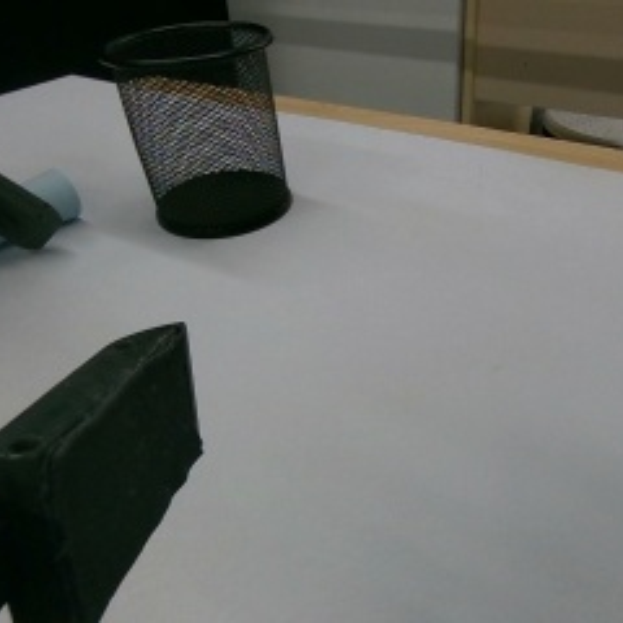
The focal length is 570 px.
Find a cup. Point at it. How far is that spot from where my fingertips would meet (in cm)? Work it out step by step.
Where the fingertips would meet: pixel (437, 343), depth ~ 11.2 cm
Cup: pixel (190, 68), depth ~ 26.9 cm
Ahead = object depth - fingertip depth = 26.9 - 11.2 = 15.7 cm
Right of the fingertips ~ -10.6 cm
Down from the fingertips ~ -12.2 cm
Total distance = sqrt(ahead**2 + right**2 + down**2) = sqrt(15.7**2 + (-10.6)**2 + (-12.2)**2) = 22.5 cm
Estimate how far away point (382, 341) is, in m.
0.245
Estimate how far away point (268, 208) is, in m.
0.330
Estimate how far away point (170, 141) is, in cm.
29.1
